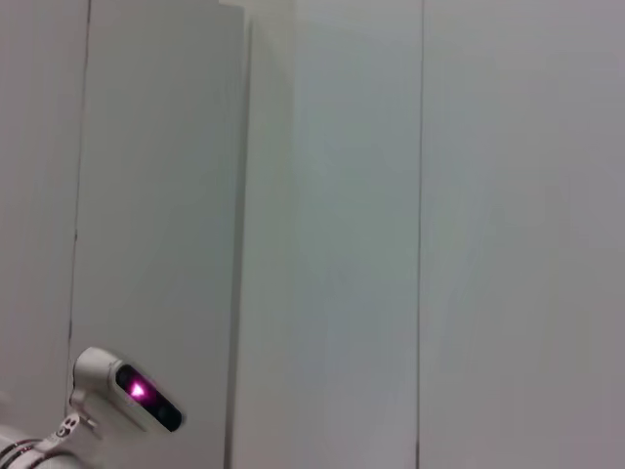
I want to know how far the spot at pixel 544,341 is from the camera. 47.4 cm
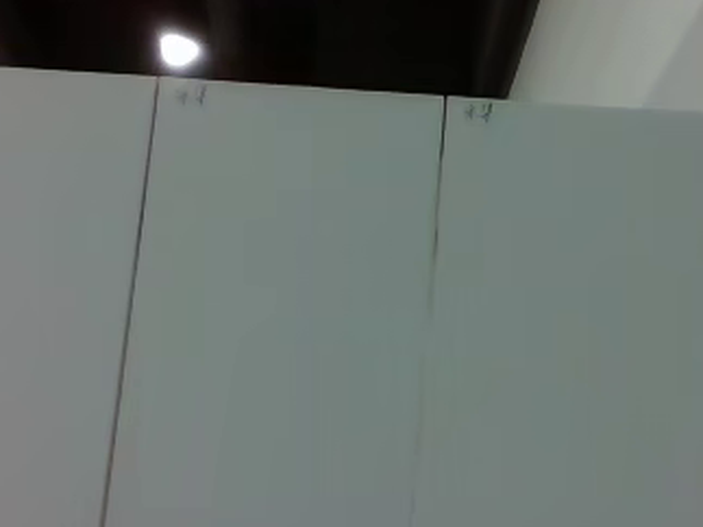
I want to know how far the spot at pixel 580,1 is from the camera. 259.8 cm
